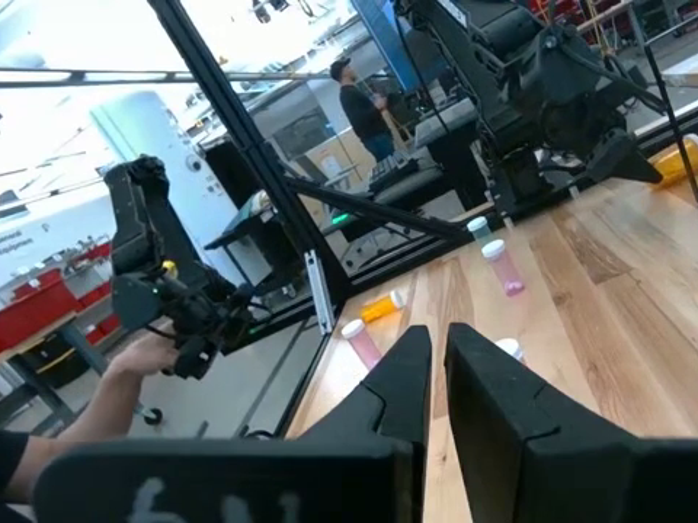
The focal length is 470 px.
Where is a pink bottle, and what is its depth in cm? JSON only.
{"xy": [493, 252], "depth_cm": 50.8}
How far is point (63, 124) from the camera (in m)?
3.421
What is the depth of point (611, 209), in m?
0.579
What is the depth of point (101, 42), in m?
3.323
